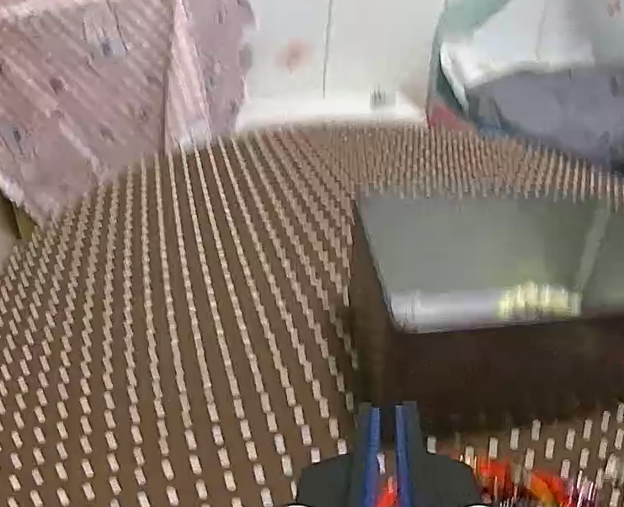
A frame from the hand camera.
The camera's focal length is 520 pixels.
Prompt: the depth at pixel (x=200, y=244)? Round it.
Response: About 0.32 meters.

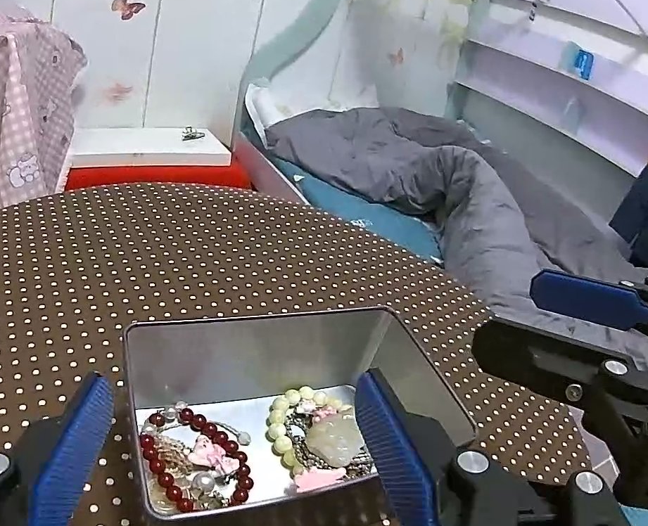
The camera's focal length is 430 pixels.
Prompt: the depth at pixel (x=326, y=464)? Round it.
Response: About 0.20 meters.

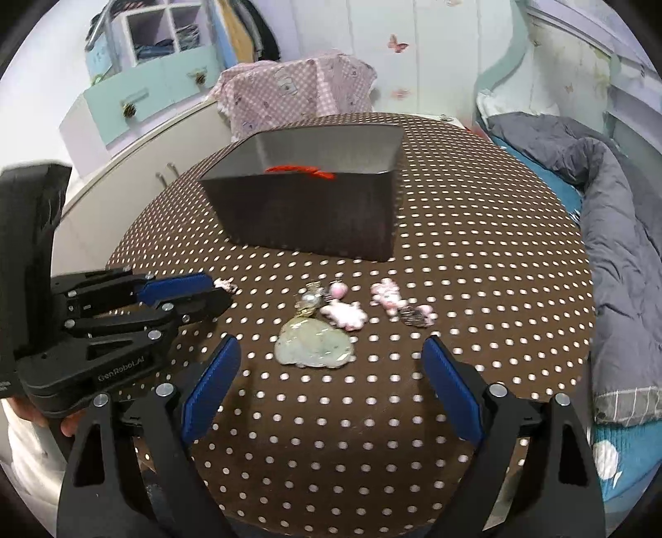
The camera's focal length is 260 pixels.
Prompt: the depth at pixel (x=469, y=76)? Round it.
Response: About 1.03 meters.

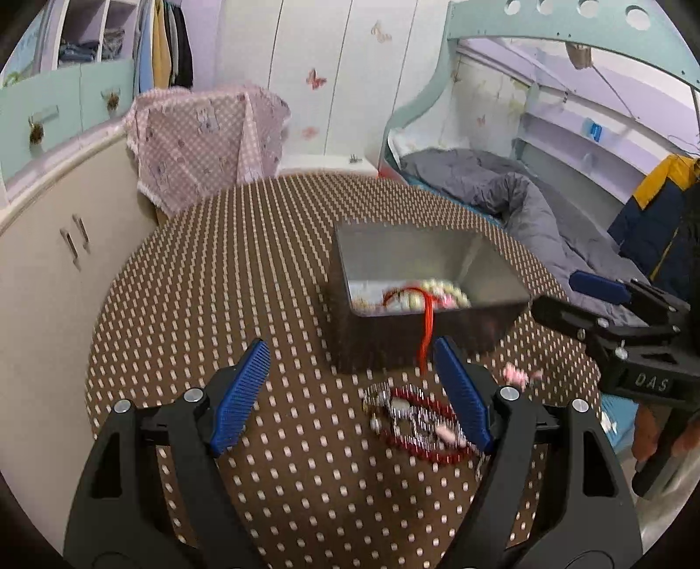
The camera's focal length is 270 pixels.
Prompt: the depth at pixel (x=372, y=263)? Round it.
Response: About 0.24 meters.

